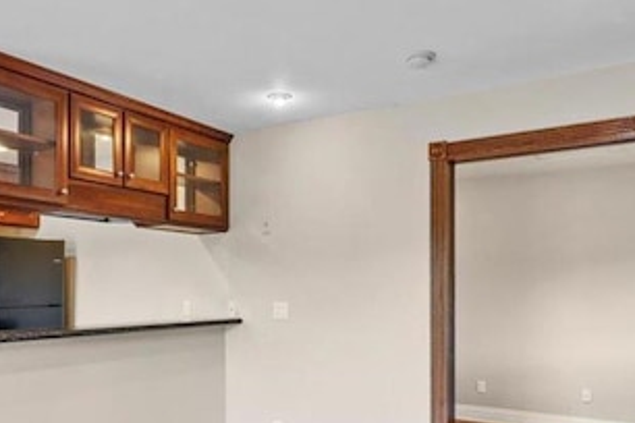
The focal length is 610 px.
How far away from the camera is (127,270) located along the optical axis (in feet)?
16.2

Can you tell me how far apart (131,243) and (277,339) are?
63.4 inches

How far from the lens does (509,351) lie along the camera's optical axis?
6.07m

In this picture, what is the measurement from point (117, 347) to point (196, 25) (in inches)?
73.6

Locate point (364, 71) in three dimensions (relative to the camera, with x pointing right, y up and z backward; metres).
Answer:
(0.22, 0.70, -3.29)

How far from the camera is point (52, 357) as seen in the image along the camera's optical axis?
9.92 feet

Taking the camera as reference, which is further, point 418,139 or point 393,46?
point 418,139

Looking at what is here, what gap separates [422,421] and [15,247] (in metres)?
3.26

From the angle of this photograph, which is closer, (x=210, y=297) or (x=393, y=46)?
(x=393, y=46)

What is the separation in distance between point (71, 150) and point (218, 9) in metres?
1.20

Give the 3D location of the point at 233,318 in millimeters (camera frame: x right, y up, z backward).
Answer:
(-621, -783, -4310)

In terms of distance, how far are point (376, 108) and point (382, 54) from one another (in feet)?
2.78

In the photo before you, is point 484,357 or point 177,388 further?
point 484,357

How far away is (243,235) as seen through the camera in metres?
4.35

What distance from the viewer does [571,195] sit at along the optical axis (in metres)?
5.99

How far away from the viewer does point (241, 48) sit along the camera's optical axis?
2.95m

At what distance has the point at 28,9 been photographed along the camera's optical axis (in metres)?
2.45

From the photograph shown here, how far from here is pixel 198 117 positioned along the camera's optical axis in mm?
4004

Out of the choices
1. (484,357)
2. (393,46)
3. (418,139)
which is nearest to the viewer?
(393,46)

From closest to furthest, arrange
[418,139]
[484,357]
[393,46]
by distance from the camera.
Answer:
[393,46] → [418,139] → [484,357]

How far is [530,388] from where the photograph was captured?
5.92 metres

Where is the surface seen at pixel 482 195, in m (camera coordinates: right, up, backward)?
(1.63, 0.12, -6.38)

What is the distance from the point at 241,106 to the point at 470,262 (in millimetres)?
3472
